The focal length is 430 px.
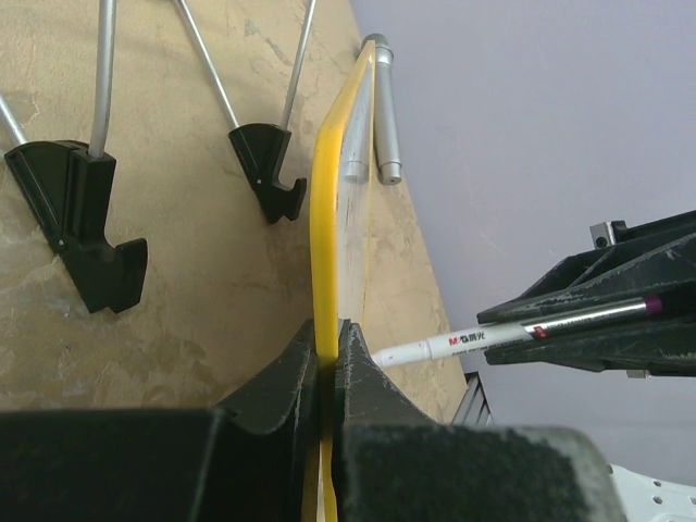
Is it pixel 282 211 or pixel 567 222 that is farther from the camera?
pixel 567 222

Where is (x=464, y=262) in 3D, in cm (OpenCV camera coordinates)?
(17.3, -0.3, 67.0)

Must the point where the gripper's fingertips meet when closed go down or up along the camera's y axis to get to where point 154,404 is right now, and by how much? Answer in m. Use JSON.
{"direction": "down", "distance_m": 0.040}

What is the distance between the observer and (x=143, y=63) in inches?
9.63

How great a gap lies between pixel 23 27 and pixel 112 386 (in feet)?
0.541

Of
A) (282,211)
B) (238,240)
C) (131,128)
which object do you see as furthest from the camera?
(282,211)

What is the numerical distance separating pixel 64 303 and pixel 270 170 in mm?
161

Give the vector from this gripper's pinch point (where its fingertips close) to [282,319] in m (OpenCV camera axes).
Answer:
(-0.043, 0.014, 0.147)

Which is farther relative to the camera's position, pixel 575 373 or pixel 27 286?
pixel 575 373

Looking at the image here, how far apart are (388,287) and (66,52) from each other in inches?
13.97

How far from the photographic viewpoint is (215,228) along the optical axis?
0.261 meters

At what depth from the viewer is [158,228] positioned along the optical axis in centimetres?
22.3

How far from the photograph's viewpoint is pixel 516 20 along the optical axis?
1.978ft

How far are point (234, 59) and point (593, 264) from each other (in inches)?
11.55

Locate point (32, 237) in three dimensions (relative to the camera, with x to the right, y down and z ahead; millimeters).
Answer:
(-129, -11, 168)

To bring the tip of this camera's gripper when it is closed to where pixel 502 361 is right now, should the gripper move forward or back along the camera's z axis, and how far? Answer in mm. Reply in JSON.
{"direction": "forward", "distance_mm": 30}

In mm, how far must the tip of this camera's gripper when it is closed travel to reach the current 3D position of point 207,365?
111

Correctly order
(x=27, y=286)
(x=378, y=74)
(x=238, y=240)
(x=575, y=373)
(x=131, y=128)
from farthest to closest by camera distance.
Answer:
1. (x=575, y=373)
2. (x=378, y=74)
3. (x=238, y=240)
4. (x=131, y=128)
5. (x=27, y=286)

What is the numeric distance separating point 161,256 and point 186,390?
0.231ft

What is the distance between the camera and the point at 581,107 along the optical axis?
58.4 cm

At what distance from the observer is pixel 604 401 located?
620 mm

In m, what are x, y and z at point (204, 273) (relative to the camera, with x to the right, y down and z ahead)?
(-0.086, 0.005, 0.243)

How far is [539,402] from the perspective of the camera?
0.657 metres

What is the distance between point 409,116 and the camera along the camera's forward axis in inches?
26.56

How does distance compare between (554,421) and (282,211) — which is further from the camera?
(554,421)

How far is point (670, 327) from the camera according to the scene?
161mm

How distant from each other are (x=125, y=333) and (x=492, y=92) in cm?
60.4
